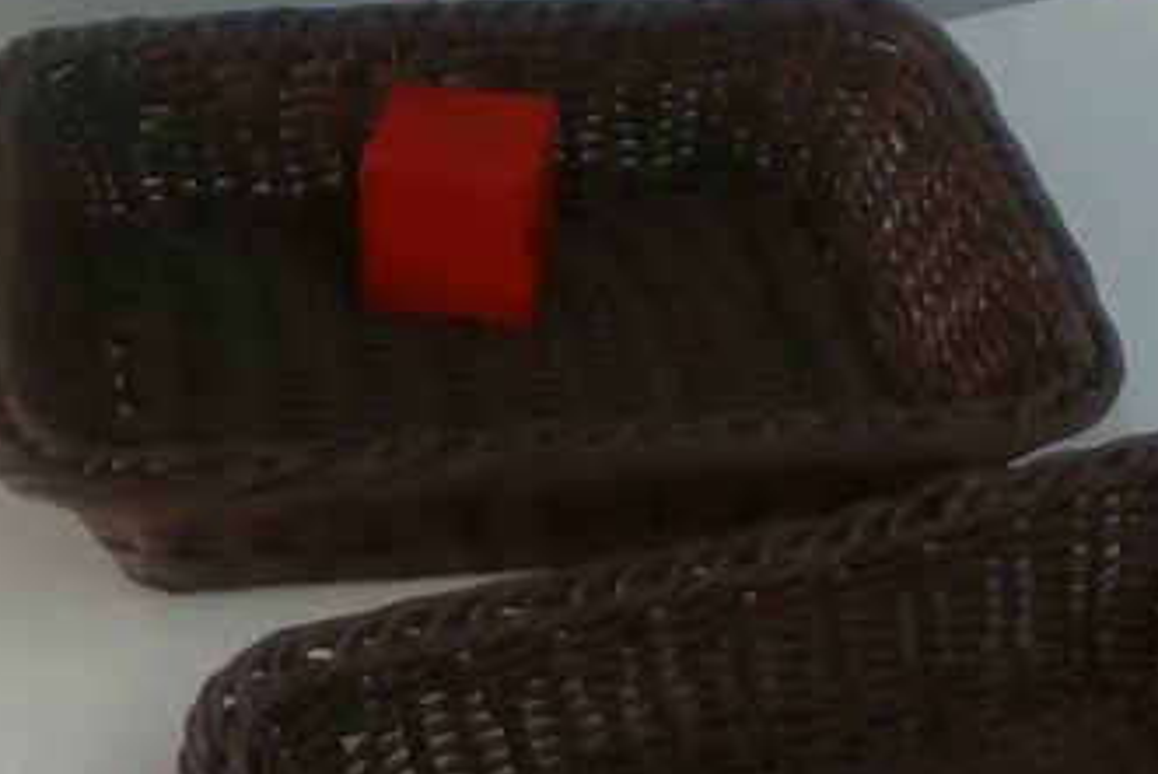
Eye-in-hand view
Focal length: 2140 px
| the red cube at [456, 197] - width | 54mm |
